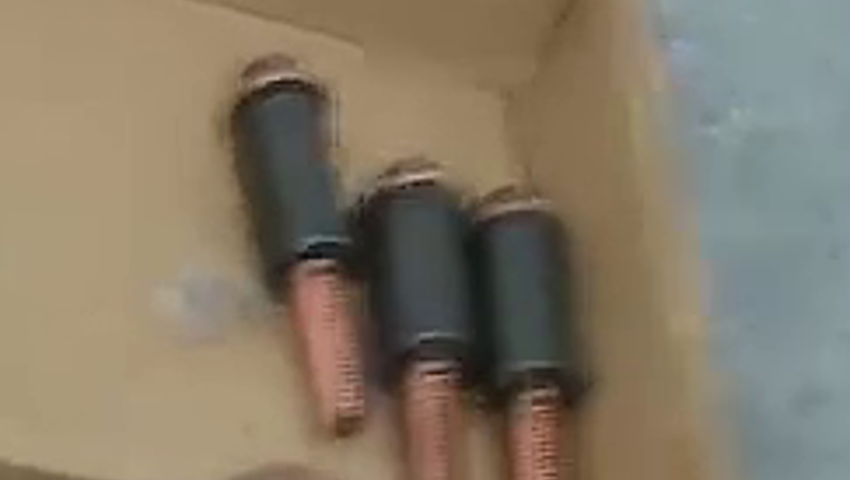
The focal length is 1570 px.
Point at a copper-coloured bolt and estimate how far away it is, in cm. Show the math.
Position in the image: (281, 110)
Edge pixels: (258, 253), (351, 239)
Size in the image = sqrt((351 - 258)^2 + (253 - 239)^2) = 94 px
Actual size ≈ 1.8 cm
Depth = focal length * actual size / size in the image = 1570 * 1.8 / 94 = 30.1 cm
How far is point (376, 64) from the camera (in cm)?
35.9
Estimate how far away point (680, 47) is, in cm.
41.3
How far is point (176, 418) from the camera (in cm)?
28.1
